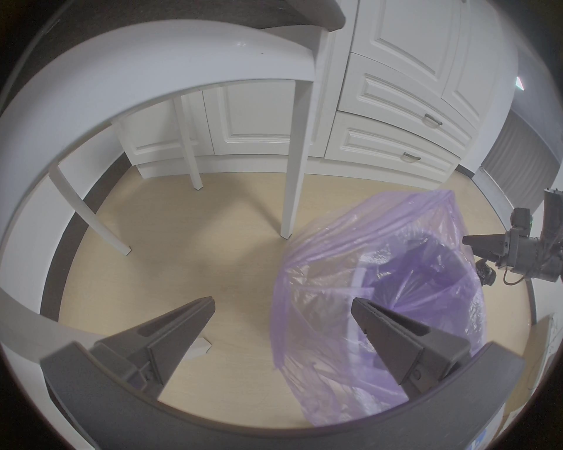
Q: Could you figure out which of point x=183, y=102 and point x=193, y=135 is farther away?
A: Point x=193, y=135.
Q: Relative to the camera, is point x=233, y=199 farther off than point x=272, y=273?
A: Yes.
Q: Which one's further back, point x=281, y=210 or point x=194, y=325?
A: Point x=281, y=210.
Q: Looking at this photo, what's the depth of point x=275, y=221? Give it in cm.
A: 44.8 cm.
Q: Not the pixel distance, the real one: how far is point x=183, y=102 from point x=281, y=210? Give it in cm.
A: 46.4 cm.
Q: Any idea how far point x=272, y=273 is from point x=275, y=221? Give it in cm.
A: 16.1 cm.
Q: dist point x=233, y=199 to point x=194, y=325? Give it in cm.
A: 46.0 cm.
